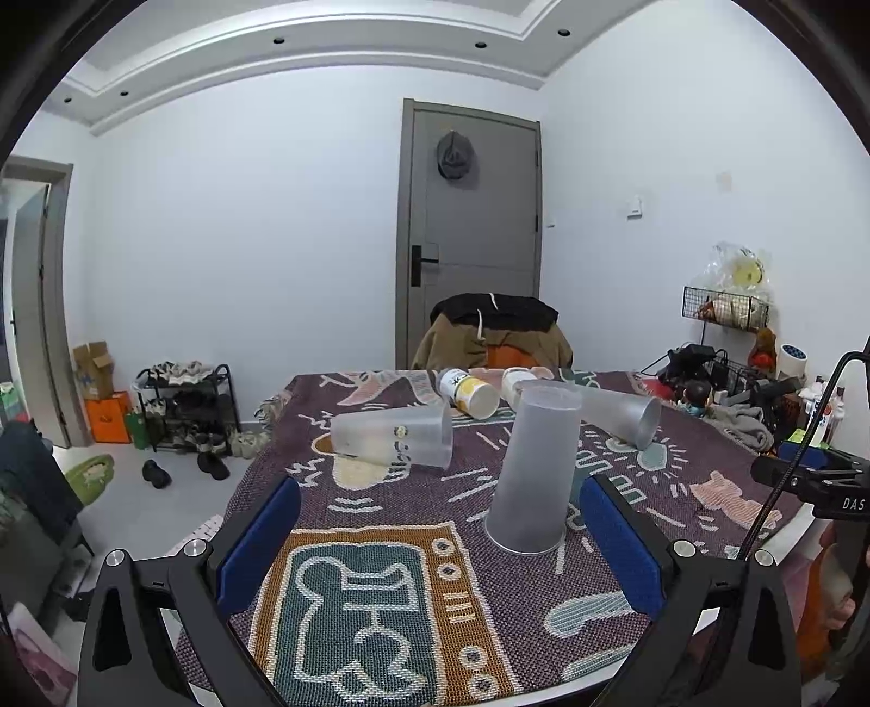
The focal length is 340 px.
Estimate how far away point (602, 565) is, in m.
0.246
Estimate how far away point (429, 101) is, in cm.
147.9
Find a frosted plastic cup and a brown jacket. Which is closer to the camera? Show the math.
Frosted plastic cup: at (527, 514), depth ≈ 26.8 cm
Brown jacket: at (448, 345), depth ≈ 124.1 cm
Comparison: 26.8 < 124.1
Closer to the camera: frosted plastic cup
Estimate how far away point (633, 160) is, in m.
1.008
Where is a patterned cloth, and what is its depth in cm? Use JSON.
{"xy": [387, 600], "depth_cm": 22.1}
